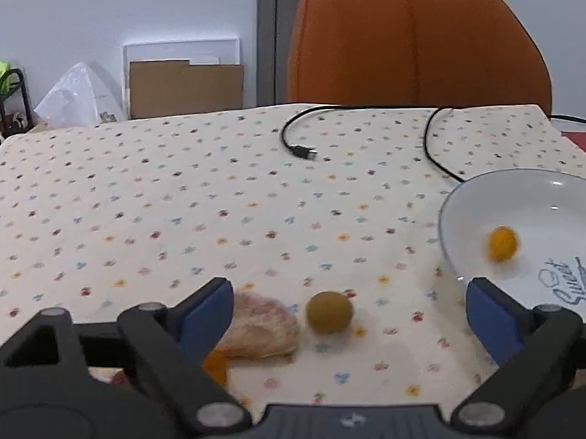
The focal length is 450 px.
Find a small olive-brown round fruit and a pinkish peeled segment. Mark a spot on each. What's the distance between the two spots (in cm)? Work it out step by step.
Small olive-brown round fruit: at (330, 311), depth ≈ 23.9 cm
Pinkish peeled segment: at (264, 327), depth ≈ 22.9 cm
Difference across the image ≈ 3.6 cm
Depth difference = 23.9 - 22.9 = 1.0 cm
Straight-line distance = √(difference across the image² + depth difference²) = √(3.6² + 1.0²) = 3.7 cm
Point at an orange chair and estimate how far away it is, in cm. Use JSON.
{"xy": [417, 49], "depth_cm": 67.7}
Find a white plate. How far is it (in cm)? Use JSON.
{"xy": [567, 199], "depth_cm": 34.2}
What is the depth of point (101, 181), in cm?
35.8
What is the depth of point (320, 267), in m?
0.29
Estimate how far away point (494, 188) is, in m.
0.34
